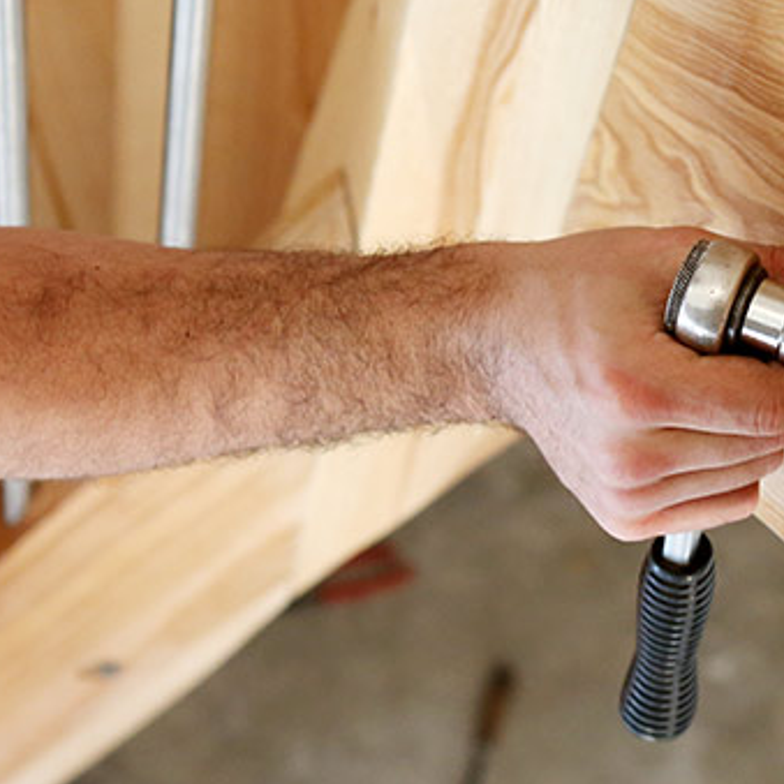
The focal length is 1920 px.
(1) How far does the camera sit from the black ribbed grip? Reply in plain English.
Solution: Measured from the camera, the black ribbed grip is 65.2 cm away.
